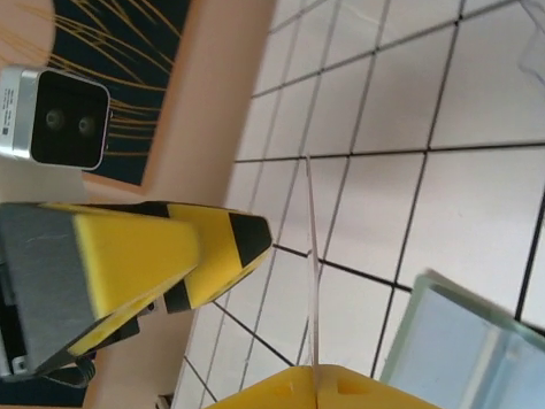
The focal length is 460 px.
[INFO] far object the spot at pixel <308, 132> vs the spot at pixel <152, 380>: The spot at pixel <152, 380>.
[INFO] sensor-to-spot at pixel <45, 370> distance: 162 millimetres.
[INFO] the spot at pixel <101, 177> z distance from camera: 688 millimetres.
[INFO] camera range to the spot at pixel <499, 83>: 278 millimetres.
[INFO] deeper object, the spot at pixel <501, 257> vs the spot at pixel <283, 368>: The spot at pixel <283, 368>.
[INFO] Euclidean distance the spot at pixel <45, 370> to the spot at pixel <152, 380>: 622 millimetres.
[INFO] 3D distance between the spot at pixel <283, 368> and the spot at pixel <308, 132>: 247 millimetres.
